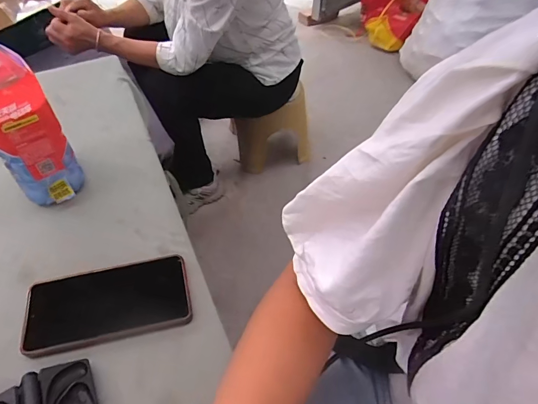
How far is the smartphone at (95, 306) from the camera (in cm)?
38.5
